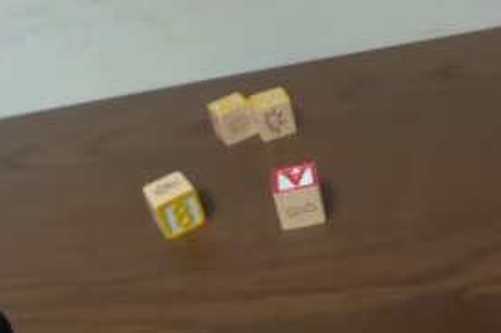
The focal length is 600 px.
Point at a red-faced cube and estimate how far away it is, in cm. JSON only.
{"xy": [297, 194], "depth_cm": 37.3}
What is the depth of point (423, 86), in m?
0.512
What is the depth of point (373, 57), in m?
0.583
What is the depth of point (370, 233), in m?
0.368
